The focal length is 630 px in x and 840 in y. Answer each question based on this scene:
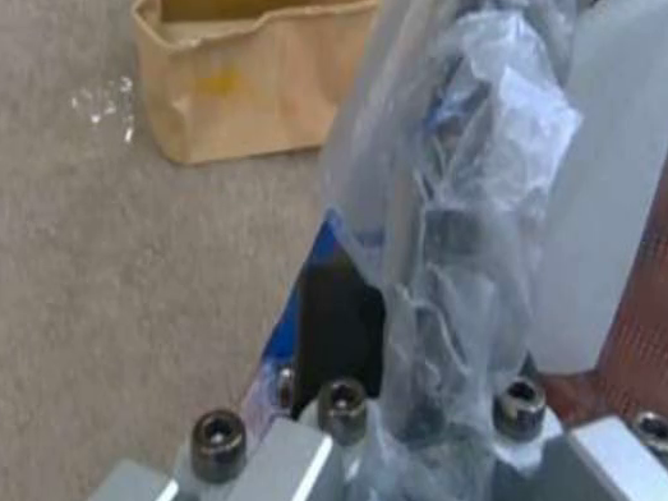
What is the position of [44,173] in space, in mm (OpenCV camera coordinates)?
(-187, -38, 400)

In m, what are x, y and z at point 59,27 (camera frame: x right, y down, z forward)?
(-0.192, -0.117, 0.434)

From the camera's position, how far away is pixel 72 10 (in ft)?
1.45

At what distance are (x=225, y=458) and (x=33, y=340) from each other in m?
0.32

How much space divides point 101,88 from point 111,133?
0.089 ft

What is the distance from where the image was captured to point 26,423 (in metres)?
0.35

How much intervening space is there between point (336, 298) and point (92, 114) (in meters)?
0.35

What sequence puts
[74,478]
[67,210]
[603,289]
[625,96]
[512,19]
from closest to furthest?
[512,19], [625,96], [603,289], [74,478], [67,210]

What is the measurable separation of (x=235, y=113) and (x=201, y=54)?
0.04 m

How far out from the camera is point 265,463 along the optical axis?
0.09m

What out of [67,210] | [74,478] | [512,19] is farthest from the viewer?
[67,210]

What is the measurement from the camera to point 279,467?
0.279ft

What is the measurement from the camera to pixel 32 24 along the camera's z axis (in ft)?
1.40

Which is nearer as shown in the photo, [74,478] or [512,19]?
[512,19]

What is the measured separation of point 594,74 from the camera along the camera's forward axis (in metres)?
0.12

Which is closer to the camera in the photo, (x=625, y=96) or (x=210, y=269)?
(x=625, y=96)

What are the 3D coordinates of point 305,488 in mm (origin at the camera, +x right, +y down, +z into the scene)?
(-4, 23, 82)

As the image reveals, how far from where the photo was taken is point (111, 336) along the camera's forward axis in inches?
15.21

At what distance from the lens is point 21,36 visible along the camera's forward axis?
42.2cm

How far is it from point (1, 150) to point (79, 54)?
7.6 cm

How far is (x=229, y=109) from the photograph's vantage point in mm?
436

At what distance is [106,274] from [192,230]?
0.200ft
